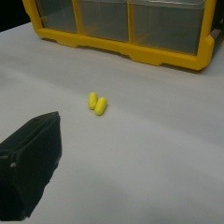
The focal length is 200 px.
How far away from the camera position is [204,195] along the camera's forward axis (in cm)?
15.8

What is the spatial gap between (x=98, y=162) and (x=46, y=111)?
0.371ft

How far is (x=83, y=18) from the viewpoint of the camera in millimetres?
384

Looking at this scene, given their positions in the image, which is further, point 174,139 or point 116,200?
point 174,139

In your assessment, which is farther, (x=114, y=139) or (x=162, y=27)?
(x=162, y=27)

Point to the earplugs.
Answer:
(98, 104)

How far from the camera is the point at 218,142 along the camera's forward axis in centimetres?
19.8

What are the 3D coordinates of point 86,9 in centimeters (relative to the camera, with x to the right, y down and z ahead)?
(-4.5, -18.4, 36.7)

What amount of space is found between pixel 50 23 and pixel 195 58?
32.1 cm

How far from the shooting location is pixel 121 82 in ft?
1.01

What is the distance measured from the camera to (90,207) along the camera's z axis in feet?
0.53

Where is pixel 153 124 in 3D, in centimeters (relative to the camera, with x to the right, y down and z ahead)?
(4.7, 1.4, 22.8)

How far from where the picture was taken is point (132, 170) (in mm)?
185

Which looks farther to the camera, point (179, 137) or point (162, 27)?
point (162, 27)

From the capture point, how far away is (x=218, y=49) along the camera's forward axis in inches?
14.31

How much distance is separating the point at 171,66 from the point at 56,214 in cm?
26.9

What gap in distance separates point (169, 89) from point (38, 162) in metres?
0.24

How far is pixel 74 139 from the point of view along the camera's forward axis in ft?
0.73
